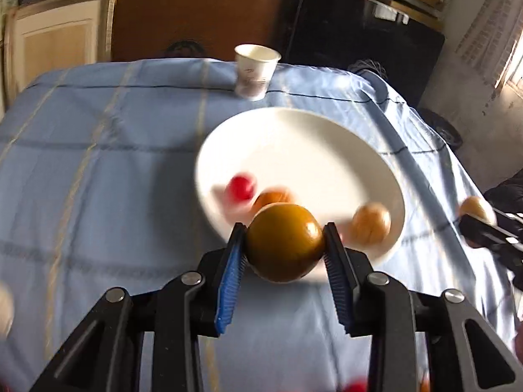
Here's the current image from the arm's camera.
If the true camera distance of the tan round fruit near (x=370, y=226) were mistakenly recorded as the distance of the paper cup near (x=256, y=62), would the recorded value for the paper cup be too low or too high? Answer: too low
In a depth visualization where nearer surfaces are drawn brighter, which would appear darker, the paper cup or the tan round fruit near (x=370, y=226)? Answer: the paper cup
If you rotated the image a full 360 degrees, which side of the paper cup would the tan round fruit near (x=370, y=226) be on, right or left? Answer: right
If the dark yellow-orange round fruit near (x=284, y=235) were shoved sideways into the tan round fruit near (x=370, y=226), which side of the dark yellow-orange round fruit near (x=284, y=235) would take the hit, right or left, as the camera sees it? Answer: right
